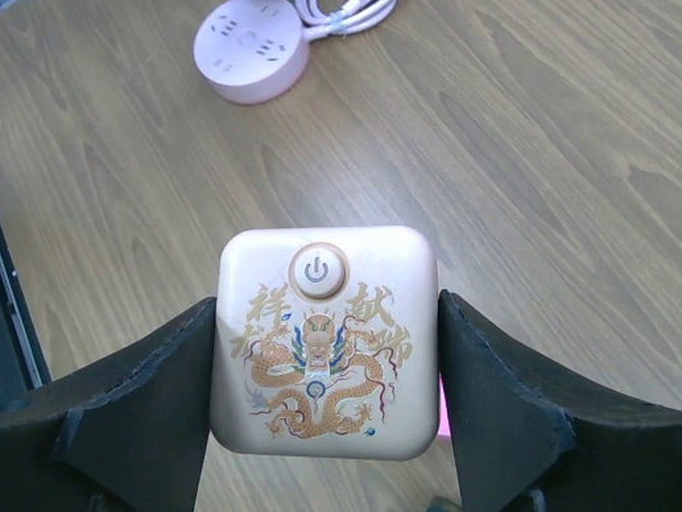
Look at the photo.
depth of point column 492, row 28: 0.434 metres
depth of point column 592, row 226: 0.366 metres
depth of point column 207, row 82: 0.483 metres
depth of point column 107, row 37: 0.532 metres
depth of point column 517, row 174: 0.390 metres
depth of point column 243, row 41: 0.449 metres
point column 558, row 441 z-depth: 0.063 metres
